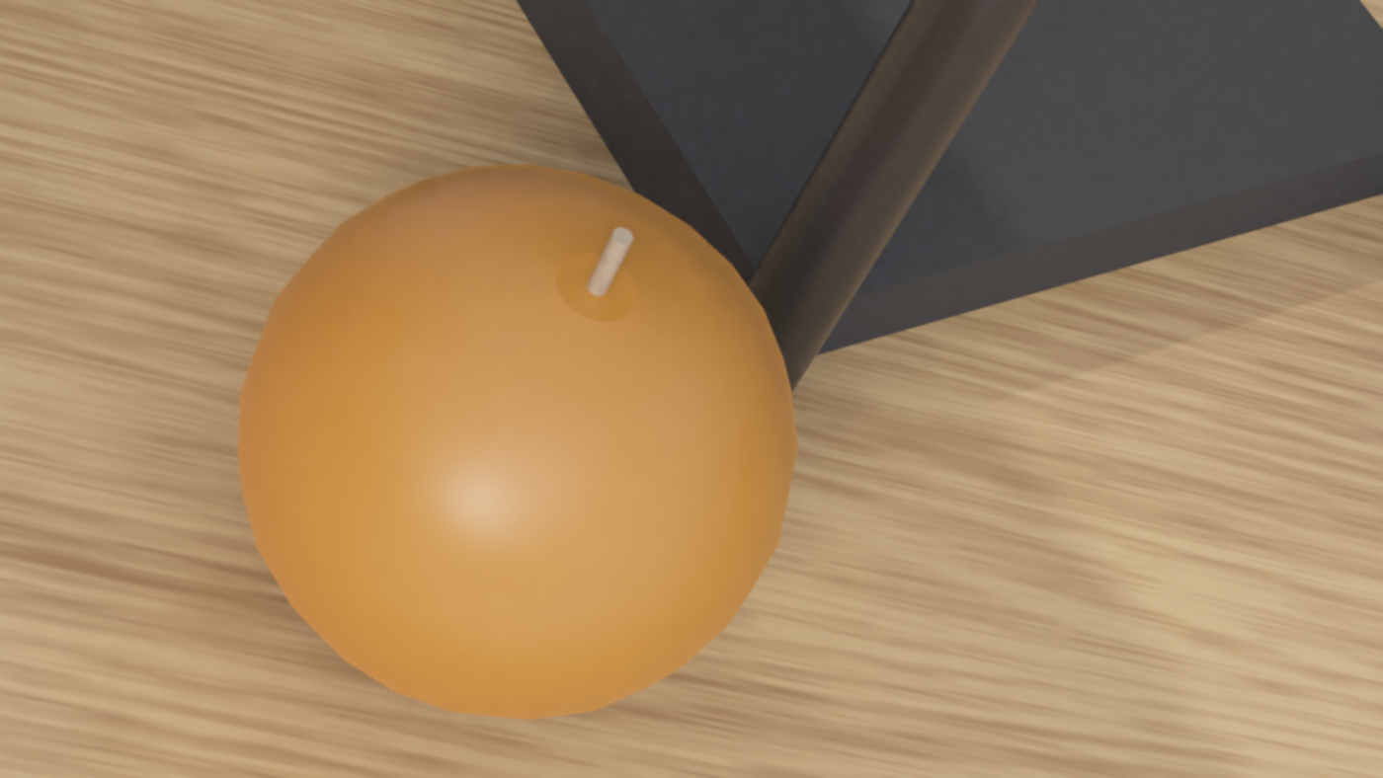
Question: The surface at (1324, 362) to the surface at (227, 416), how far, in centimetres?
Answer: 19.5 centimetres

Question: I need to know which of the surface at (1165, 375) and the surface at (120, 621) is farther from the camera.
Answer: the surface at (1165, 375)

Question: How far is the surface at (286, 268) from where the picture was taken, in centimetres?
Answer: 39.1 centimetres

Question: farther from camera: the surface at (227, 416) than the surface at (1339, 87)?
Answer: no

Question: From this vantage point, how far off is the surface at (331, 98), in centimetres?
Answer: 41.4 centimetres

